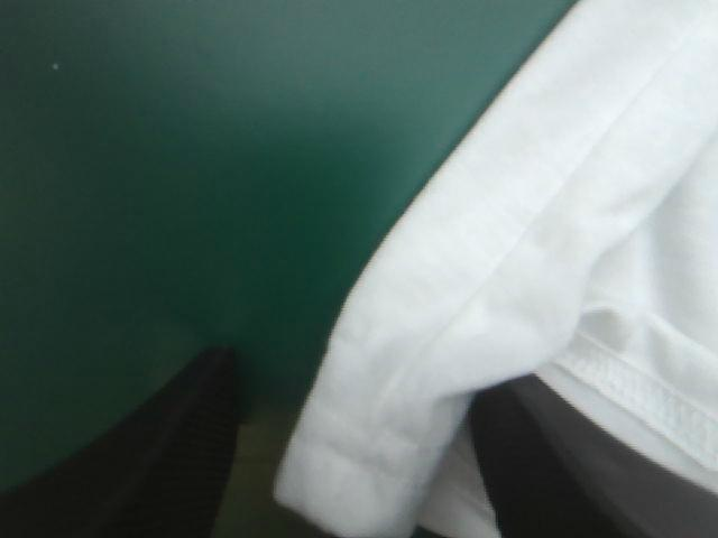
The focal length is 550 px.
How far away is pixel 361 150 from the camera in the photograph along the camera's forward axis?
0.104m

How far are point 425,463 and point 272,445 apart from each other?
32 millimetres

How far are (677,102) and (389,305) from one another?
64 millimetres

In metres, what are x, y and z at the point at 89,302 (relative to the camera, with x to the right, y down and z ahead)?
(-0.051, 0.012, 0.108)

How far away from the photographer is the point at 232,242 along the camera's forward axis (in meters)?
0.107

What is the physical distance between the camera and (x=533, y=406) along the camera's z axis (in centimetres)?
9.1

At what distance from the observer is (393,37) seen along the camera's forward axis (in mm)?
100

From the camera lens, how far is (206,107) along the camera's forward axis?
0.102 m

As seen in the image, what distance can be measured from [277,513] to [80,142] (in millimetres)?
84

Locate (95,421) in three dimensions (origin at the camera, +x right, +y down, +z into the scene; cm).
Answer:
(-5.2, 3.6, 11.3)

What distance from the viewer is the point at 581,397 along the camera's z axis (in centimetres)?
11.2

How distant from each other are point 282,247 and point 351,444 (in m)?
0.040

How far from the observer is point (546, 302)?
0.104 metres

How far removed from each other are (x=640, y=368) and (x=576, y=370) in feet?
0.041

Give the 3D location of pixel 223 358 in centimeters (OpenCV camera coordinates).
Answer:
(-2.5, 2.3, 10.8)

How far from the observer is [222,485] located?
108 millimetres

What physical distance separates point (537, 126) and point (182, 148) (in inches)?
2.59

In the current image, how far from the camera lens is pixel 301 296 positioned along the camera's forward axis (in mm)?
109
